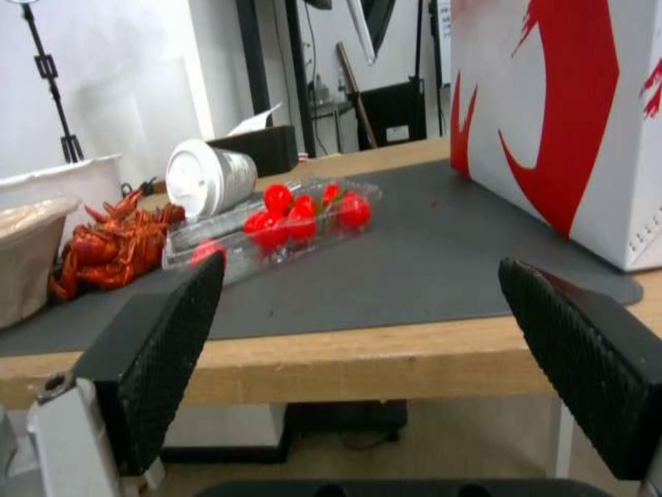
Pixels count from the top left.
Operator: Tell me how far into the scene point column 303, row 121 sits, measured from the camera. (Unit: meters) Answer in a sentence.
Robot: Point column 303, row 121 sits about 1.449m away.
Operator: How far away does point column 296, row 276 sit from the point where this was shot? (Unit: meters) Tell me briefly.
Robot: 0.286m from the camera.
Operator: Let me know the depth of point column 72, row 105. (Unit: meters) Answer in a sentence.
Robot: The depth is 0.923m.
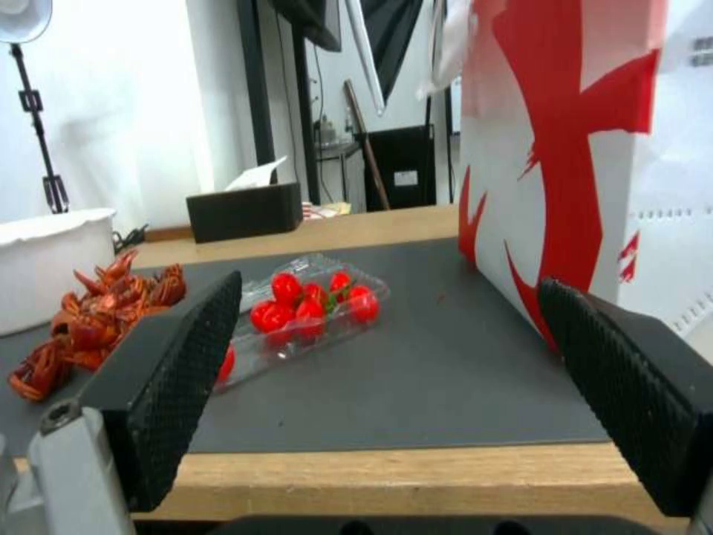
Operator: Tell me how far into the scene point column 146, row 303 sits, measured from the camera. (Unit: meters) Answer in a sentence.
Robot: Point column 146, row 303 sits about 0.397m away.
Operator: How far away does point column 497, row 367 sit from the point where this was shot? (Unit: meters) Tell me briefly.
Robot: 0.285m from the camera.
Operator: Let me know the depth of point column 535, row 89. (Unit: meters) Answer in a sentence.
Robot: The depth is 0.258m.
